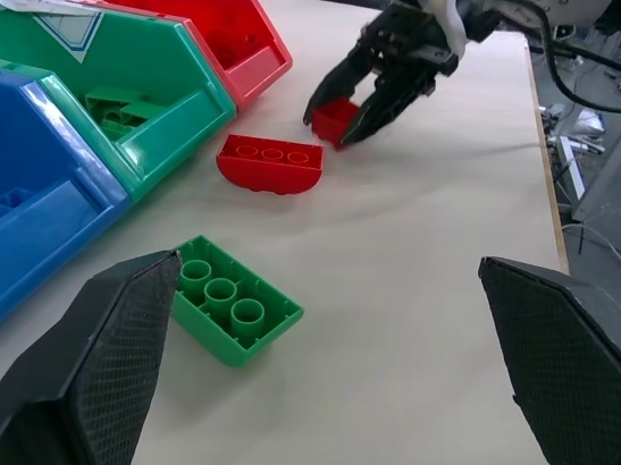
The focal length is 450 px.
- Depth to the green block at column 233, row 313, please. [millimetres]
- ~170 mm.
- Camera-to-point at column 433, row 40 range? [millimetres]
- ~301 mm.
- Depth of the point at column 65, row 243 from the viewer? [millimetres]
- ~175 mm.
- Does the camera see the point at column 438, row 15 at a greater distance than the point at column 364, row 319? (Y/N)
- Y.
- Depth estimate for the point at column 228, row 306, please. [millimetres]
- ~175 mm.
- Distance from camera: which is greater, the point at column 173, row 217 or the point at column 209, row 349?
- The point at column 173, row 217.
